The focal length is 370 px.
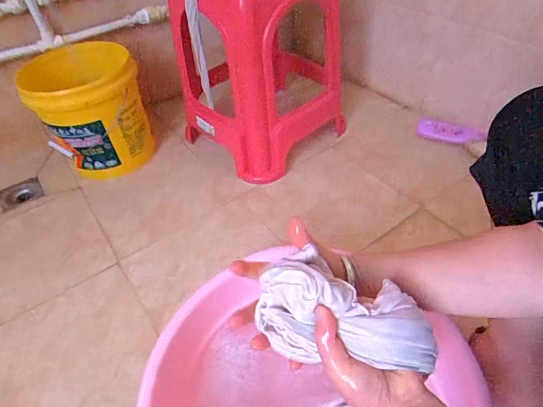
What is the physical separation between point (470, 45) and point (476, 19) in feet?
0.22

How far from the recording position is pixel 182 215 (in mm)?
864

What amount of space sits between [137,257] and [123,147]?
33.0 cm

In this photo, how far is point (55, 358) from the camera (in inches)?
25.30

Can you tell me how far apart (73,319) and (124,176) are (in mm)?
423

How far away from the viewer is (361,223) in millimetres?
818

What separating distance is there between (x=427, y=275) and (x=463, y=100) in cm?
89.9

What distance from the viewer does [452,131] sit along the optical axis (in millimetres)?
1011

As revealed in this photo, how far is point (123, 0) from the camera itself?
104.7 cm

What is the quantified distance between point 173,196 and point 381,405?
738mm

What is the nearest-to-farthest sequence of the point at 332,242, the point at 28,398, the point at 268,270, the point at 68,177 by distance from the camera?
the point at 268,270, the point at 28,398, the point at 332,242, the point at 68,177

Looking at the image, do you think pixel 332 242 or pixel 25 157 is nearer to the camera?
pixel 332 242

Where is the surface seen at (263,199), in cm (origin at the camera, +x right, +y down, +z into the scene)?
(-1.9, -1.0, 88.6)

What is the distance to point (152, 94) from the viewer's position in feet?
4.00

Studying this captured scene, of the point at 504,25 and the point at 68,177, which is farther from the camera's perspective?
the point at 68,177

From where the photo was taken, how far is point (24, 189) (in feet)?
3.26

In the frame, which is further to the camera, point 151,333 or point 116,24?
point 116,24

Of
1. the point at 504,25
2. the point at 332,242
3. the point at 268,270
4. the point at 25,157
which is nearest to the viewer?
the point at 268,270

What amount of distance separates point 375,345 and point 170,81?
3.763 ft

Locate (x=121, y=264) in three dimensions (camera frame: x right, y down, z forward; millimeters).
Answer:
(-316, 129, 770)

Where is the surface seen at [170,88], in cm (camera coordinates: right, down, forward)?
(-34.0, -38.6, 123.1)

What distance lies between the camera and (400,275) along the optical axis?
0.37m

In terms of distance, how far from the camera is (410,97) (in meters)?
1.14
